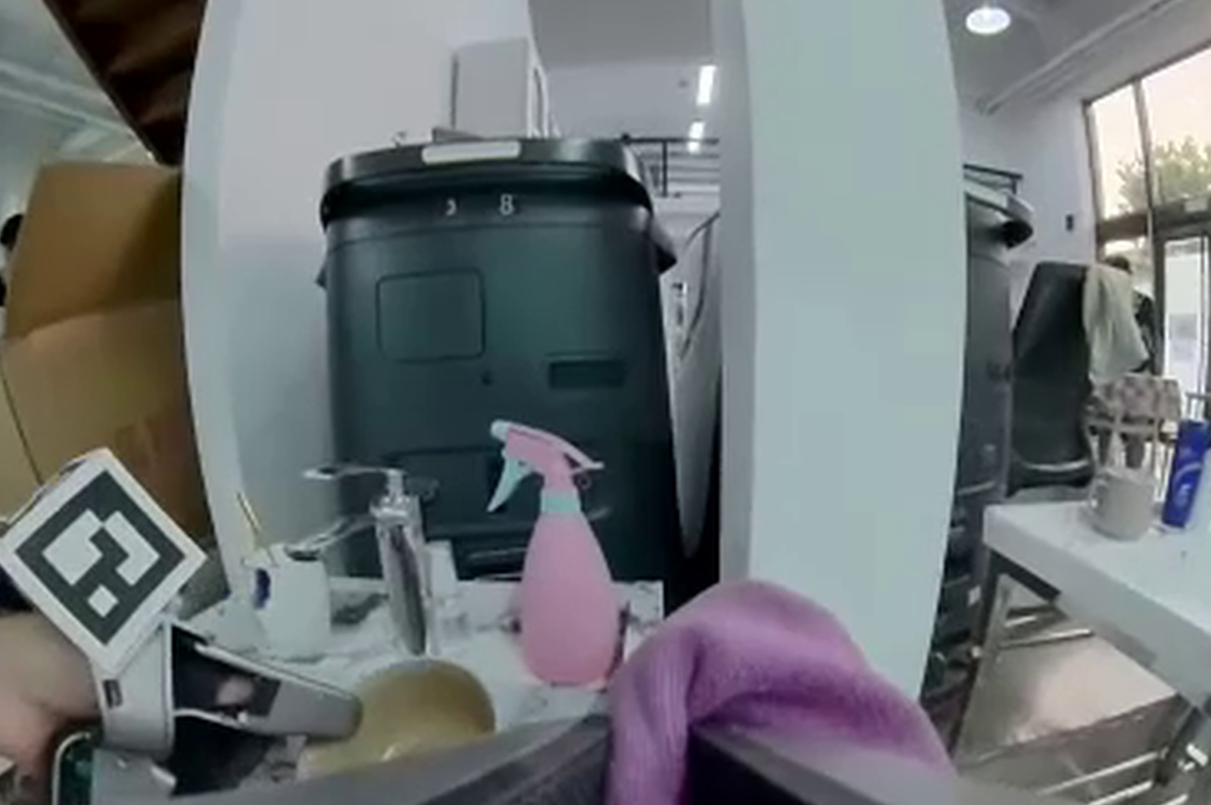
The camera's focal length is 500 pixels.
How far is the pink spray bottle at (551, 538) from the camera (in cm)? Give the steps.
Physical span ≈ 20.5 cm
Edges: (535, 429), (573, 683)
Span in pixels = √((573 − 535)² + (683 − 429)²) = 257 px
Distance from the camera = focal length × physical span ÷ span in pixels = 500 × 20.5 ÷ 257 = 39.9 cm
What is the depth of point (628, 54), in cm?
366.1
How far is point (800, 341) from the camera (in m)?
0.424
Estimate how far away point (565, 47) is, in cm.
350.8
